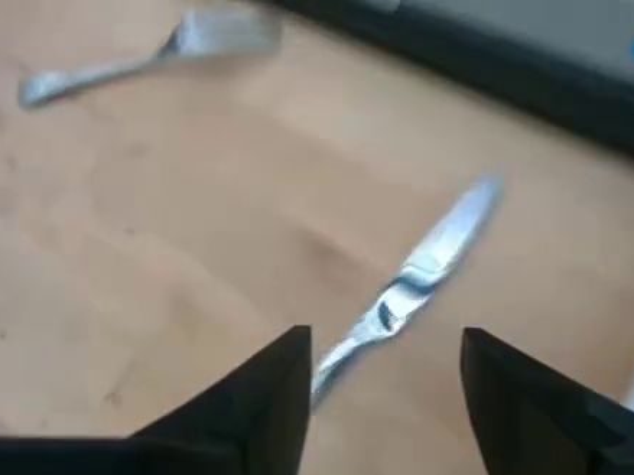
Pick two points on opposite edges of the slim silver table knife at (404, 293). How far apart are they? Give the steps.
Physical size ≈ 2.0 cm
Endpoints: (391, 282), (421, 307)
Size in the image = √((421 - 391)² + (307 - 282)²) = 39 px
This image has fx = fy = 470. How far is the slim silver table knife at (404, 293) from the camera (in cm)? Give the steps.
Distance from the camera = focal length · physical size / size in the image = 470 · 2.0 / 39 = 24.1 cm
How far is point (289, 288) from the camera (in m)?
0.251
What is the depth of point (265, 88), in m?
0.285
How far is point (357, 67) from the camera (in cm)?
27.5
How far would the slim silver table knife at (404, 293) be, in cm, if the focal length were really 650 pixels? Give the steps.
Distance from the camera = focal length · physical size / size in the image = 650 · 2.0 / 39 = 33.3 cm
